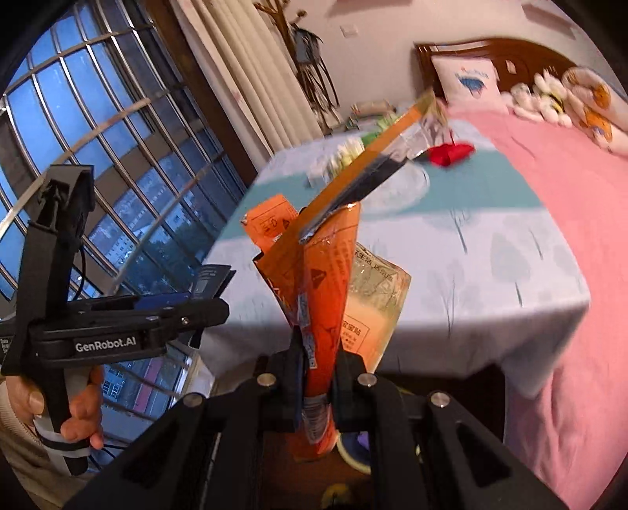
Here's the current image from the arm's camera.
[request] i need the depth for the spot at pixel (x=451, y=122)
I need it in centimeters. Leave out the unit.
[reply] 53.1
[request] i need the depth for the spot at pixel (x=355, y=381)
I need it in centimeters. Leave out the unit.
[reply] 7.7
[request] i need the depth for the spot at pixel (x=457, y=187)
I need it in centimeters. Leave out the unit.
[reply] 34.9
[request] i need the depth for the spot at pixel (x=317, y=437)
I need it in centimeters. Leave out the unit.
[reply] 9.2
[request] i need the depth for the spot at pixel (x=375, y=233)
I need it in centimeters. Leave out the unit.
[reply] 34.8
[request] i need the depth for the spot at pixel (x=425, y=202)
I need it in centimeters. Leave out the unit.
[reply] 35.3
